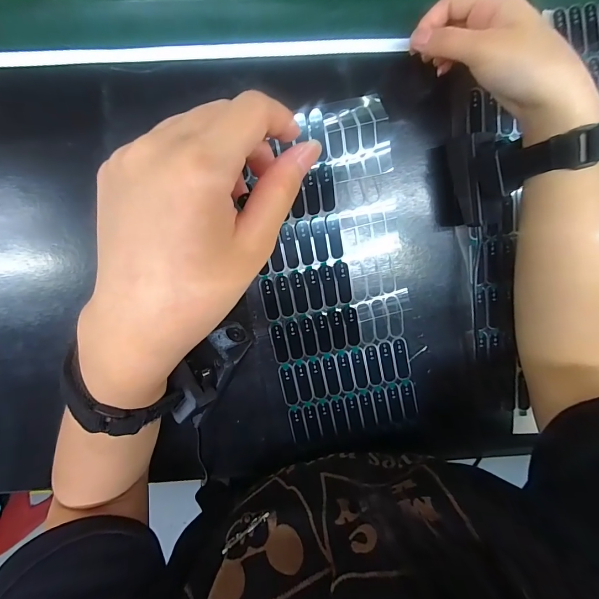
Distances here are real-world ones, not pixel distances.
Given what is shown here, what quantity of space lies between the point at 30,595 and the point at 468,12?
1.474 feet

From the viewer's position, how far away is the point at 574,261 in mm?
273

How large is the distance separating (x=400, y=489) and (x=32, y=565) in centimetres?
22.7

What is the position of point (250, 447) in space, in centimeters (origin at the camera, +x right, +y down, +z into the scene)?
(-4.8, 14.0, 32.8)

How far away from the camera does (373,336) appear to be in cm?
32.3

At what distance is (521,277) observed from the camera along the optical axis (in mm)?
302

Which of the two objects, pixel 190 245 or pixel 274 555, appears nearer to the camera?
pixel 190 245

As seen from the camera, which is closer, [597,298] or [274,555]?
[274,555]

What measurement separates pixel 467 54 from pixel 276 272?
203 mm

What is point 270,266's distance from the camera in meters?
0.297

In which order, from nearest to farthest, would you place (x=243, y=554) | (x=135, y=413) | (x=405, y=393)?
1. (x=135, y=413)
2. (x=243, y=554)
3. (x=405, y=393)

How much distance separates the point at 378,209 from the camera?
11.98 inches

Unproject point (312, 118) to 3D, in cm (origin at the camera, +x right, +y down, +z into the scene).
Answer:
(0.9, -14.0, 26.9)

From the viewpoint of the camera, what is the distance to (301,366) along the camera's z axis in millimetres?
318

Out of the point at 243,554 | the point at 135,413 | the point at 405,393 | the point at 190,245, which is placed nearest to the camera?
the point at 190,245

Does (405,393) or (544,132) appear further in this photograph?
(405,393)

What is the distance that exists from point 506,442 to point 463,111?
0.997 ft

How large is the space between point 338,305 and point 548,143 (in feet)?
0.600

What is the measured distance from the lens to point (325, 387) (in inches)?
12.80

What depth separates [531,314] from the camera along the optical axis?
30.2cm

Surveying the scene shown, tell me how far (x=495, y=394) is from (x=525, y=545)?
0.183 m

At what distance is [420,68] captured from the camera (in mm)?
290

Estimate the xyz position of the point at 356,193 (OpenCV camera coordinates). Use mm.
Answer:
(47, -91, 300)
